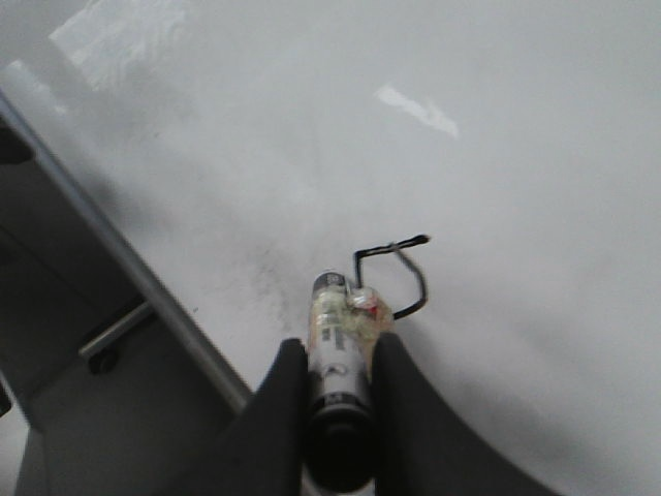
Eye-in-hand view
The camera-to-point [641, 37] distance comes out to 0.159 metres.
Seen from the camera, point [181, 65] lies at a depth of 0.316 metres.
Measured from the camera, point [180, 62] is 0.316 metres away.
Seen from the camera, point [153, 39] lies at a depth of 0.333 metres.
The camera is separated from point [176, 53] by 0.319 metres.
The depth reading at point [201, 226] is 0.317 metres.
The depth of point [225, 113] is 0.292 metres.
